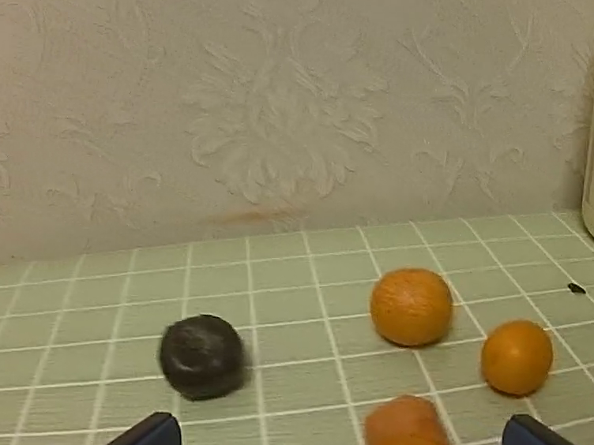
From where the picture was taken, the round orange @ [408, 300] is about 276 mm away.
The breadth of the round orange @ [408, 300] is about 39 mm.
